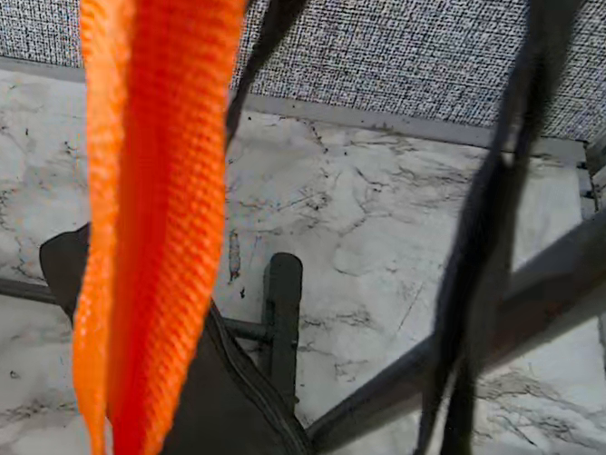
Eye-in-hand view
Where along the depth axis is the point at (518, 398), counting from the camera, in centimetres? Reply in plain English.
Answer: That's 54.9 cm.
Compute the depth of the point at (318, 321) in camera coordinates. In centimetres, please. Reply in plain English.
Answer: It's roughly 53.7 cm from the lens.
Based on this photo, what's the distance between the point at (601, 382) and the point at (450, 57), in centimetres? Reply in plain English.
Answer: Best guess: 27.4 cm.
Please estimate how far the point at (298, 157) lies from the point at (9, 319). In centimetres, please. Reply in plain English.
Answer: About 30.3 cm.
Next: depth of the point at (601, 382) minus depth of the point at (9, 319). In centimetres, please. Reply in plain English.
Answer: 10.2 cm.
